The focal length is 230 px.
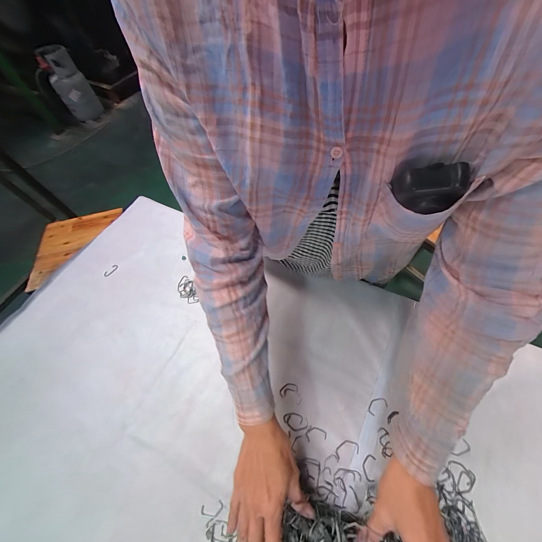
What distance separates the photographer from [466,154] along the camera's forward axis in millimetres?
184

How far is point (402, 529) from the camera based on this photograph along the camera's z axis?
0.238 m

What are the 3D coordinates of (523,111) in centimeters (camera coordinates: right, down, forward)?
(15.7, -9.9, 14.3)

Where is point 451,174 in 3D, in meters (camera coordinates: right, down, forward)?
(0.134, -0.072, 0.171)

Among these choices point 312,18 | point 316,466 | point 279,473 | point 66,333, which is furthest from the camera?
point 66,333

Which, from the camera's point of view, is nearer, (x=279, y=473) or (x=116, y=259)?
(x=279, y=473)

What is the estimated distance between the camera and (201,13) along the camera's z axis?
15.5 cm

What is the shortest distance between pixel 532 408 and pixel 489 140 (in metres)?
0.469

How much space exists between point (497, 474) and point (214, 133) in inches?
23.31

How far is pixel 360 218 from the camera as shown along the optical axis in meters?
0.254

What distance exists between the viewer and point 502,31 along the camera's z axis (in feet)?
0.425

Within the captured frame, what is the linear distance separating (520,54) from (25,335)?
31.14 inches

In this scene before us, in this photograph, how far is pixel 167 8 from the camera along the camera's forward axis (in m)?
0.149

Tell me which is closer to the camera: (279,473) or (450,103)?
(450,103)

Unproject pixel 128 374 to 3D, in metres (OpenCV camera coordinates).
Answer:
(-0.271, 0.197, 0.435)

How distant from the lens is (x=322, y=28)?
5.80 inches

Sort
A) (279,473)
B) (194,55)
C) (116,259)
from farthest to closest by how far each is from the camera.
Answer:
1. (116,259)
2. (279,473)
3. (194,55)

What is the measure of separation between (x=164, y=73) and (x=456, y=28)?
196mm

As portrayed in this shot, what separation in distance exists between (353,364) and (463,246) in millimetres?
290

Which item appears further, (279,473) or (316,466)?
(316,466)

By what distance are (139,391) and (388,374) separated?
0.459 meters

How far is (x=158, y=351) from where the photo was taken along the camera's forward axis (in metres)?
0.461

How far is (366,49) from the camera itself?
15.1cm
